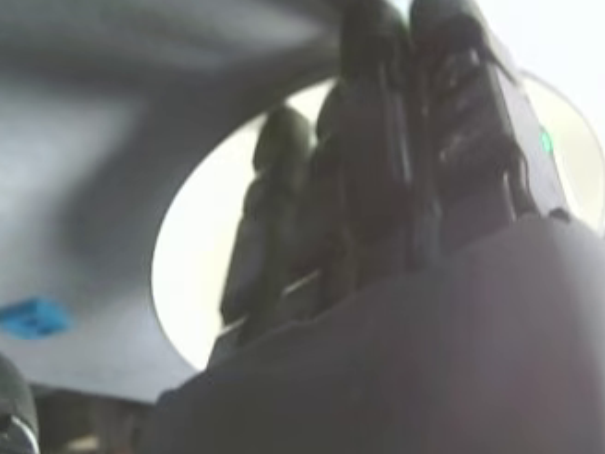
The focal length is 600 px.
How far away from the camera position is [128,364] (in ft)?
1.627

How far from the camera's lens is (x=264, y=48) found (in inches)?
6.97

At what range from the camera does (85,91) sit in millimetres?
169

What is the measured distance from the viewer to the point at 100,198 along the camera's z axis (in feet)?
0.753

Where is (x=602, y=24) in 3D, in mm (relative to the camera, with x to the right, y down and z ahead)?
(106, -72, 223)

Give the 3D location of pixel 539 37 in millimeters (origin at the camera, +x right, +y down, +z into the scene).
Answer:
(82, -66, 218)

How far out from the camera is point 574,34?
0.731ft

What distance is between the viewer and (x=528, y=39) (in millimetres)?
217

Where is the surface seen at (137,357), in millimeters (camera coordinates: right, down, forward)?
(-134, 105, 483)

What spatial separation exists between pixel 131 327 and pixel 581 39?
1.014 feet

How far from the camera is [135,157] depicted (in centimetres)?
21.0

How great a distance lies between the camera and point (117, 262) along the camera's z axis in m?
0.294

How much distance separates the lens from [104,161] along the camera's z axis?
20.6 centimetres
